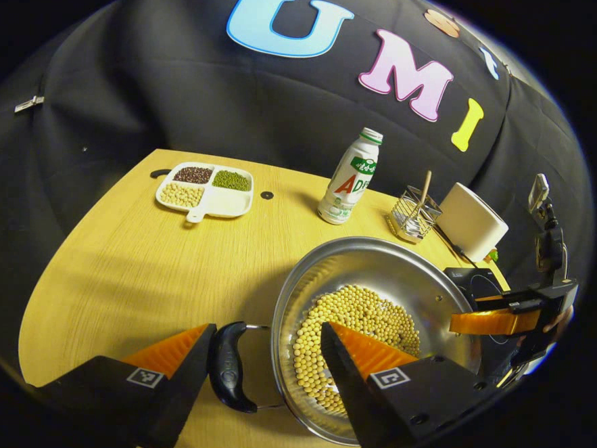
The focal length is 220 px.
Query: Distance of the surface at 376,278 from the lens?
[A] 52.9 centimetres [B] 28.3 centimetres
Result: B
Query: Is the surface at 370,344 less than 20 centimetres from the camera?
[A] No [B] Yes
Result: B
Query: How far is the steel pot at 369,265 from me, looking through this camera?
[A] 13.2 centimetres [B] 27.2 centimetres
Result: B
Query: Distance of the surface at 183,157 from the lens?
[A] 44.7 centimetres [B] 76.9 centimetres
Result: A
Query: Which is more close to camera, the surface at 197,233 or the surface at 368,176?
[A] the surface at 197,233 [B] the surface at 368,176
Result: A
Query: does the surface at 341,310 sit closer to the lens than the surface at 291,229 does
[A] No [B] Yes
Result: B
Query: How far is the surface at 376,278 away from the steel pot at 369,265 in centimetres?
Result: 3.1 centimetres.
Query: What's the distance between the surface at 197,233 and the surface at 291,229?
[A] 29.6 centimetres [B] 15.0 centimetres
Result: B
